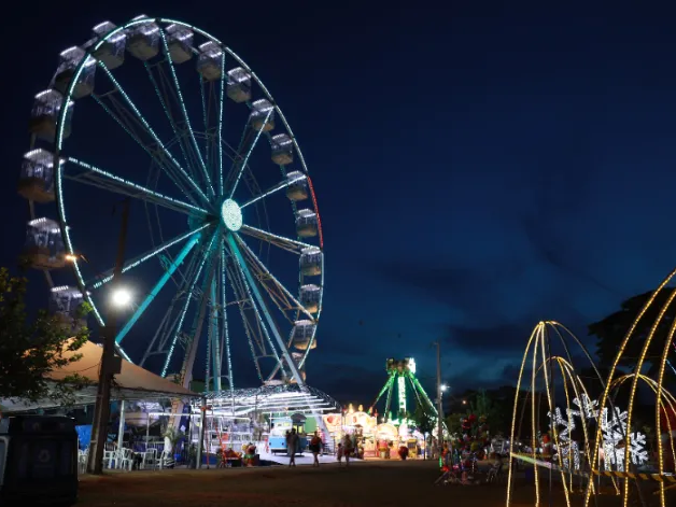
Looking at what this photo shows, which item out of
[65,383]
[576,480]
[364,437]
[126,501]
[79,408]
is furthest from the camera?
[364,437]

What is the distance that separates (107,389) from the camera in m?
15.2

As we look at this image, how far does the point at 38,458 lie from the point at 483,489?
11249 mm

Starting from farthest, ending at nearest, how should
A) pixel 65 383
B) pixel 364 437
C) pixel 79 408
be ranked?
1. pixel 364 437
2. pixel 79 408
3. pixel 65 383

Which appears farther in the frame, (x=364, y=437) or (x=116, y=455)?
(x=364, y=437)

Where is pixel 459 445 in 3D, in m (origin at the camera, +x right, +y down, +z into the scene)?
(3.55, 5.63, 17.66)

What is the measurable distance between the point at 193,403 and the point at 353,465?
8.46 meters

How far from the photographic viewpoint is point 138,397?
20.5 metres

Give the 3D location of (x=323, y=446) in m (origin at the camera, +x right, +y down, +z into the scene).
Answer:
(-0.94, 12.29, 38.21)

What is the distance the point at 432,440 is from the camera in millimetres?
46326

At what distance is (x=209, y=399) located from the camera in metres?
32.1

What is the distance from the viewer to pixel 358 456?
37.4m

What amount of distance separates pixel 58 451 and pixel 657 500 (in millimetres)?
11468

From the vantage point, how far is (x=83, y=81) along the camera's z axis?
2207 cm

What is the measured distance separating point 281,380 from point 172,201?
1300cm

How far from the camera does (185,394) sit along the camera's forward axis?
20517 millimetres

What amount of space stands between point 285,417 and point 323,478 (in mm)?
25023

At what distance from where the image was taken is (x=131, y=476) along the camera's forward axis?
55.3 ft

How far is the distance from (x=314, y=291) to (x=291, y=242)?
306cm

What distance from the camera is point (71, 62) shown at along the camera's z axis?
22136 millimetres

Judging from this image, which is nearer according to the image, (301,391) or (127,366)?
(127,366)

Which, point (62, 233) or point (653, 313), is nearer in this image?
point (62, 233)

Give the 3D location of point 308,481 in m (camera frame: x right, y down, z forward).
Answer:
(-0.82, 6.31, 16.55)
